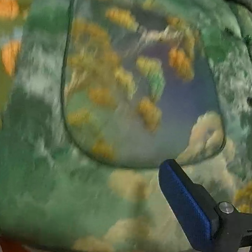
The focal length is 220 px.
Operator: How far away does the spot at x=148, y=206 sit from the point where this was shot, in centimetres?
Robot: 13.4 cm
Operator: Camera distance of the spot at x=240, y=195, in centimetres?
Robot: 16.7 cm
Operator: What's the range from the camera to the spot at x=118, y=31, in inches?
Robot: 6.4 in
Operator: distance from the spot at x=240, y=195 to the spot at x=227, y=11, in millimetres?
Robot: 240 mm
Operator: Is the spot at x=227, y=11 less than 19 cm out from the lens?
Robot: no
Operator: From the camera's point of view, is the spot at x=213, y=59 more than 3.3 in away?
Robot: yes
